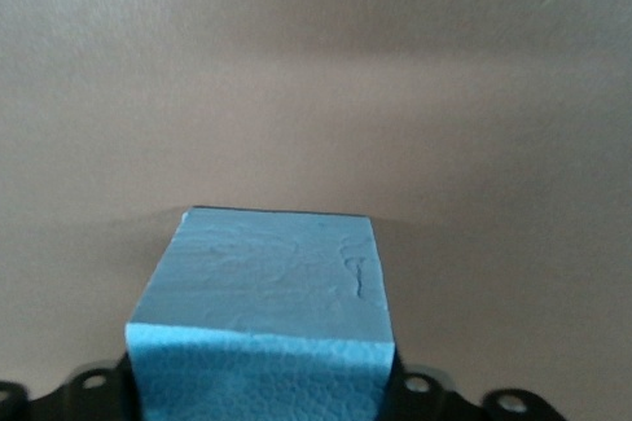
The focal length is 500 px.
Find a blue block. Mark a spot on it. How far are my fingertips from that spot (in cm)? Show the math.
Where the fingertips would meet: at (269, 356), depth: about 16.4 cm
Blue block: at (260, 342), depth: about 11.3 cm
Ahead = object depth - fingertip depth = 11.3 - 16.4 = -5.1 cm
Right of the fingertips: about 0.1 cm
Down from the fingertips: about -2.3 cm
Total distance = sqrt(ahead^2 + right^2 + down^2) = sqrt((-5.1)^2 + 0.1^2 + (-2.3)^2) = 5.6 cm
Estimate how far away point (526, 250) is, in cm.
16.3
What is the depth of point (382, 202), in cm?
15.9
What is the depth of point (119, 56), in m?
0.147
